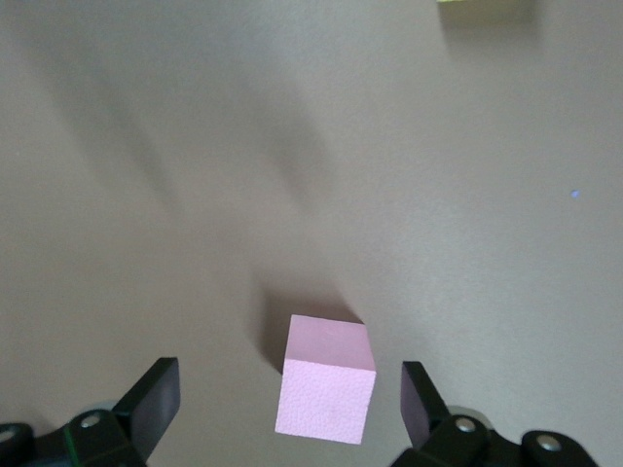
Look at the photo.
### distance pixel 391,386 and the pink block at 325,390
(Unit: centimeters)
about 9.4 cm

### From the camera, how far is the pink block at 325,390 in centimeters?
about 24.6 cm

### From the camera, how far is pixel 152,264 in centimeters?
about 29.1 cm

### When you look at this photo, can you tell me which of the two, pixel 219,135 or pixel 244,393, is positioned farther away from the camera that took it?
pixel 244,393

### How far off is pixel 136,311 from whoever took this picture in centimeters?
about 30.2 cm

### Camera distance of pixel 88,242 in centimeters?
about 28.8 cm

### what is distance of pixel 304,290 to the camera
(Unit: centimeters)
about 29.4 cm

